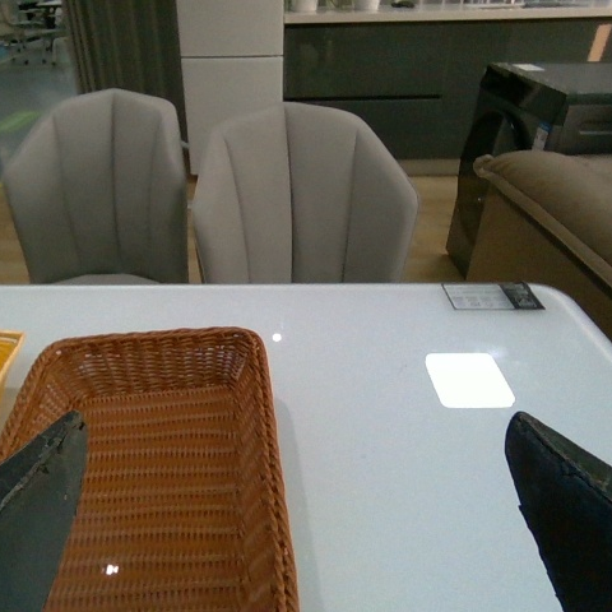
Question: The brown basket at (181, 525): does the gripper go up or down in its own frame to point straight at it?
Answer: down

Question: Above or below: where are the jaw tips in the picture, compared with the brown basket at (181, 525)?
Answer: above

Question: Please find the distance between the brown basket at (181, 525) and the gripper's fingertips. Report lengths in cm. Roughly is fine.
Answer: 38 cm

